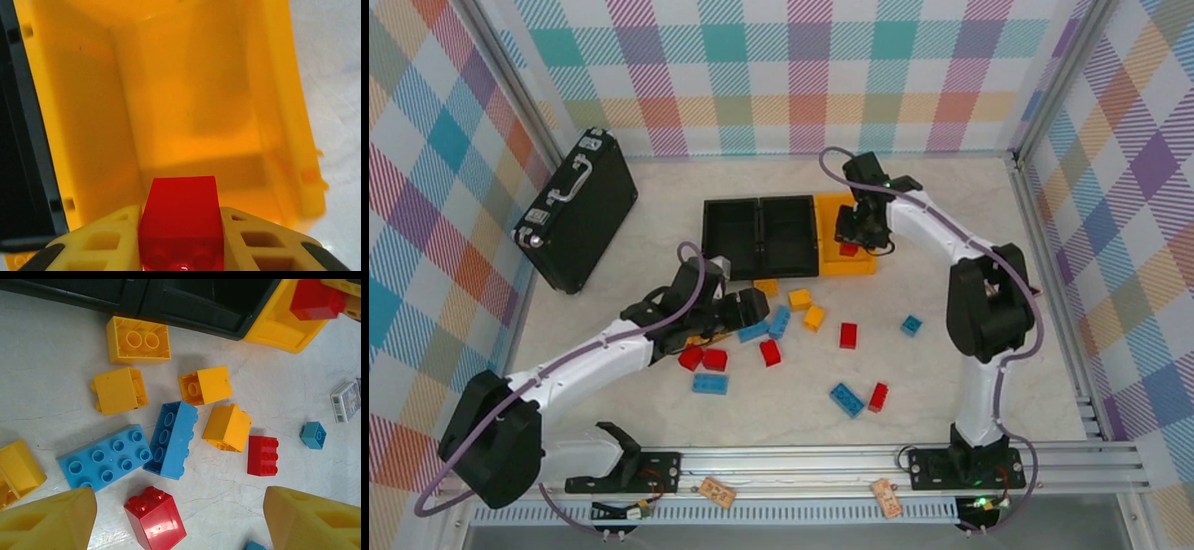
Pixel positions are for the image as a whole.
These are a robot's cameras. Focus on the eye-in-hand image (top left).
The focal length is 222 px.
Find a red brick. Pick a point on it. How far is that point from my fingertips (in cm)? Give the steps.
Where the fingertips would meet: at (181, 220), depth ≈ 9.3 cm
Red brick: at (180, 206), depth ≈ 8.4 cm
Ahead = object depth - fingertip depth = 8.4 - 9.3 = -0.9 cm
Right of the fingertips ≈ 0.0 cm
Down from the fingertips ≈ -0.8 cm
Straight-line distance = sqrt(ahead^2 + right^2 + down^2) = sqrt((-0.9)^2 + 0.0^2 + (-0.8)^2) = 1.2 cm
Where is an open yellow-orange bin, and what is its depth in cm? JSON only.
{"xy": [192, 84], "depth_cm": 16.7}
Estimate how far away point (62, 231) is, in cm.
11.8
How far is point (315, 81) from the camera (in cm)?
15.0
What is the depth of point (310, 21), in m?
0.146
